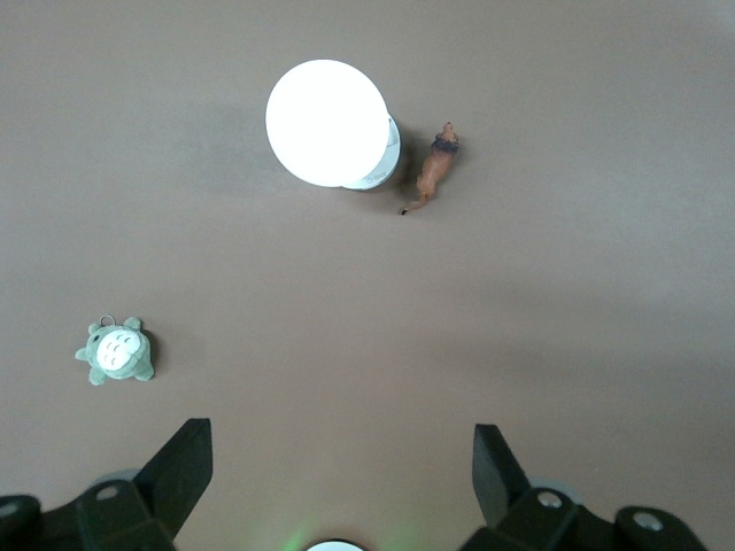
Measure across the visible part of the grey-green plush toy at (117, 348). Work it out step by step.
Physical size ≈ 11.6 cm
Opposite edges: (76, 353), (150, 345)
Size in the image = √((150 − 76)² + (353 − 345)²) = 74 px
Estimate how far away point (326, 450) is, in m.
0.705
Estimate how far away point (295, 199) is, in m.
0.648
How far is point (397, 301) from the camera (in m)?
0.661
